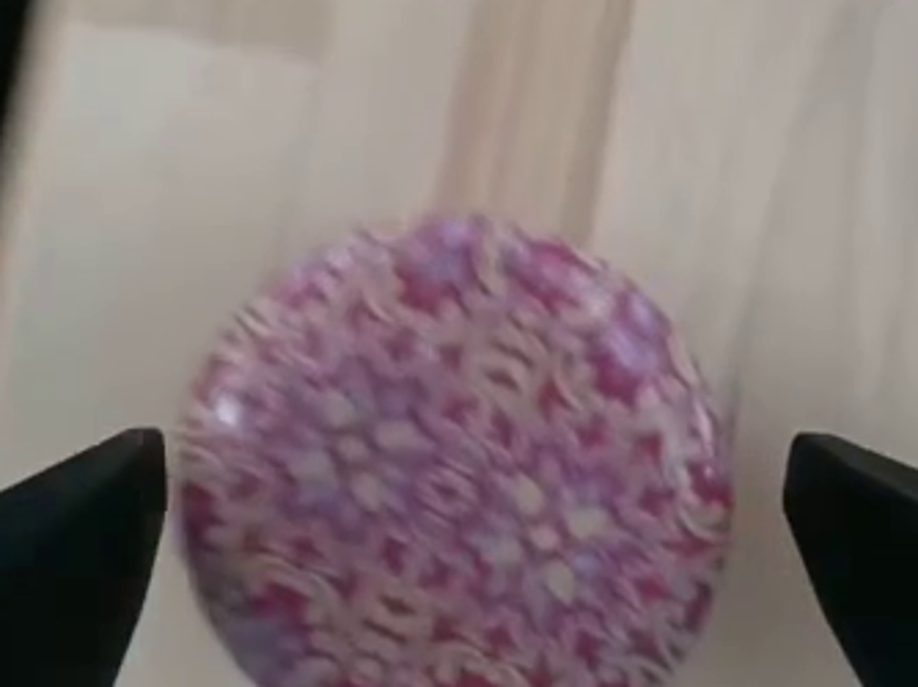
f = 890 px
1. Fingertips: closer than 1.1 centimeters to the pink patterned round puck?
No.
